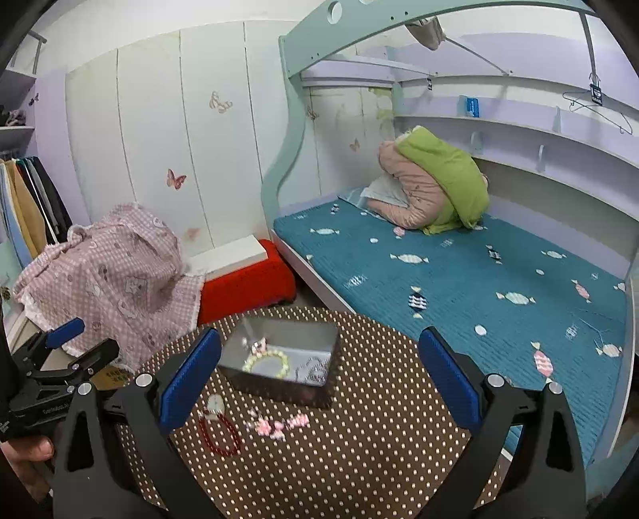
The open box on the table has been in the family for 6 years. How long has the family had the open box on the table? 6 years
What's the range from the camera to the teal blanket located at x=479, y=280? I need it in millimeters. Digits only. 836
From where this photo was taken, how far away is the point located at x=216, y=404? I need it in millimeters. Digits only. 274
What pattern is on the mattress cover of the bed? It has fish and wrapped-candy shapes scattered over a teal background.
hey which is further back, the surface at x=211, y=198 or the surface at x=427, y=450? surface at x=211, y=198
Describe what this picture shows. Black gripper arms with blue pads reach toward a dotted table holding a box of jewellery, in a bedroom with a bed, a clothes rack and a red seat.
